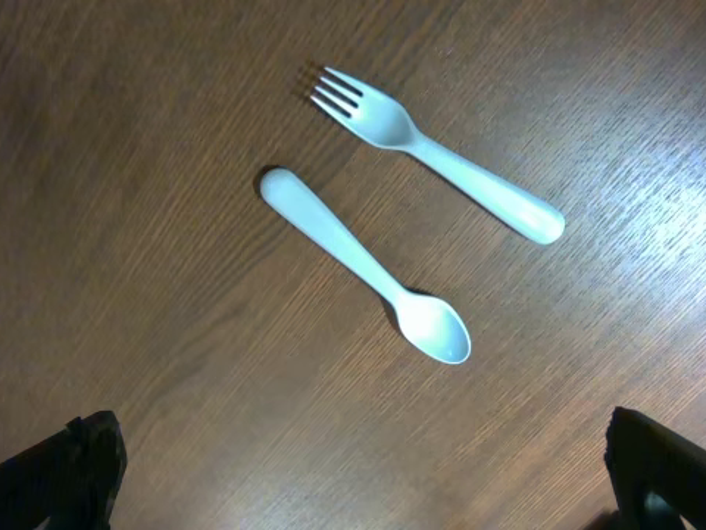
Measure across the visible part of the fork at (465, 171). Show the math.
Actual size: about 15.9 cm
Edges: (317, 83), (563, 229)
Apparent size = sqrt((563 - 317)^2 + (229 - 83)^2) = 286 px
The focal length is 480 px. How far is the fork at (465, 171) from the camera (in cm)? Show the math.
Distance = focal length * actual size / apparent size = 480 * 15.9 / 286 = 26.7 cm
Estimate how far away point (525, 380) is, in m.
0.32
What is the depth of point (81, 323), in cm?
29.6
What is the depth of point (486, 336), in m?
0.30
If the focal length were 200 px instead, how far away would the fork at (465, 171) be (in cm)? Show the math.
Distance = focal length * actual size / apparent size = 200 * 15.9 / 286 = 11.1 cm
